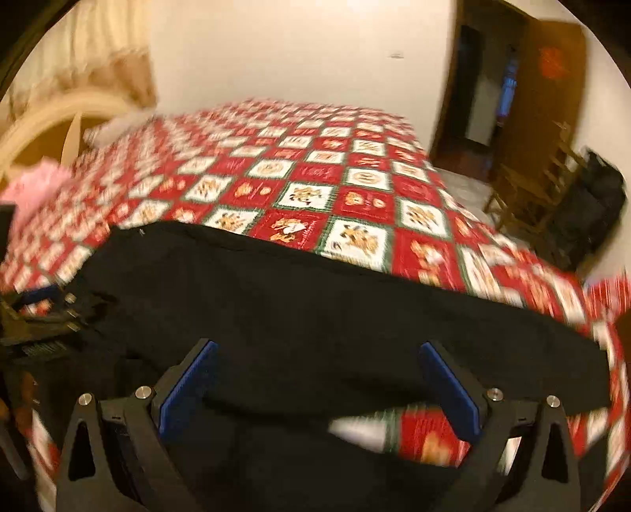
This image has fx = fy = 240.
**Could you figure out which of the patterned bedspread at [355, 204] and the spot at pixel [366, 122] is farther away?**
the spot at pixel [366, 122]

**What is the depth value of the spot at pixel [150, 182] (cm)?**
approximately 44.3 centimeters

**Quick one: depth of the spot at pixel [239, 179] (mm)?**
approximately 431 millimeters

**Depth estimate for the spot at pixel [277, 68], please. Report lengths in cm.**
approximately 147.8 centimeters

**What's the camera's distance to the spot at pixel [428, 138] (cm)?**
approximately 184.0 centimeters

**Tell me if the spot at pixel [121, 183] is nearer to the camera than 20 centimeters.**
no

